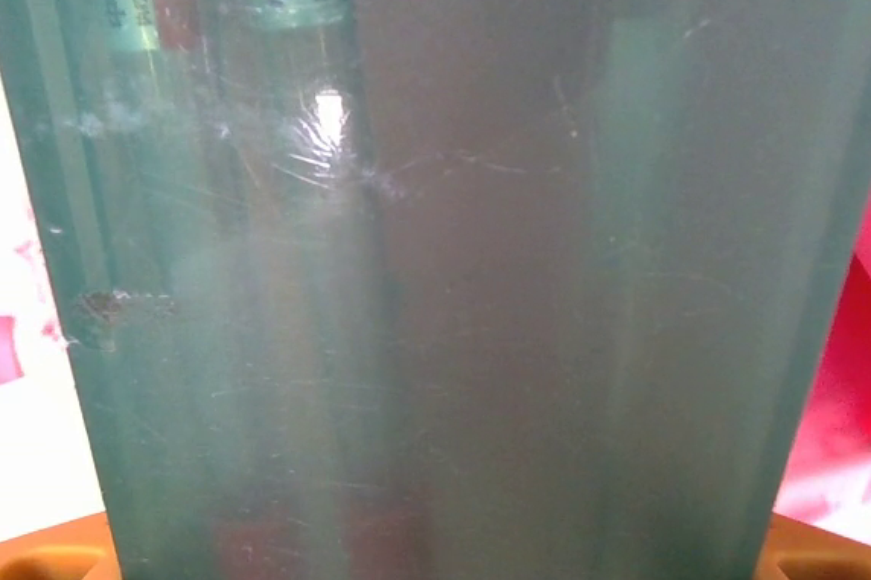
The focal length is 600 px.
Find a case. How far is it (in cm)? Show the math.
Pixel: (451, 321)
Endpoints: (57, 305), (835, 305)
Size in pixels = 835 - 57 = 778 px
Physical size ≈ 7.3 cm
Distance = focal length × physical size / size in pixels = 600 × 7.3 / 778 = 5.6 cm
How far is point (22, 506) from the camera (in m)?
0.228
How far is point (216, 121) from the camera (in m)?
0.049
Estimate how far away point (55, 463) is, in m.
0.234
